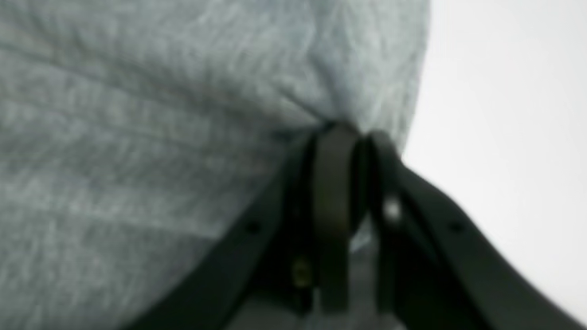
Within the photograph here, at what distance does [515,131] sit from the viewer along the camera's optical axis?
160 mm

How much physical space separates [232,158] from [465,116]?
0.289ft

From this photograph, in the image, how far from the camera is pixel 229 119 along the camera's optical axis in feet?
0.42

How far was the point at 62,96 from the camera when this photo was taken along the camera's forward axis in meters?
0.13

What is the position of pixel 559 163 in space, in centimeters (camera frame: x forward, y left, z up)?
(16.1, -10.6, 0.1)

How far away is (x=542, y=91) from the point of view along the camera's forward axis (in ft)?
0.53

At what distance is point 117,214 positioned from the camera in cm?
12.7

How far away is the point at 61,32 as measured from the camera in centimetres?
12.4

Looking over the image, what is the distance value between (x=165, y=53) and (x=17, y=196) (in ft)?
0.18

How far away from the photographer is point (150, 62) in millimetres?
124

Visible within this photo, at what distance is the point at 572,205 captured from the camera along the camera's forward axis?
0.16m

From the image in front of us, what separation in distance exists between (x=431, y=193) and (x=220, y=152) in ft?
0.21

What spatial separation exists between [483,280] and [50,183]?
113 mm

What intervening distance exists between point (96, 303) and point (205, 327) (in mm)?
78

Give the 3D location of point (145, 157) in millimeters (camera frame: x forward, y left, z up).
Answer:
(128, 40, 2)

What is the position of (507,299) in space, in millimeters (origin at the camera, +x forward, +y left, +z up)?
(61, -32, -20)

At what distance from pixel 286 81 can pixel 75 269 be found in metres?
0.08

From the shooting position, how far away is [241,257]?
78 millimetres
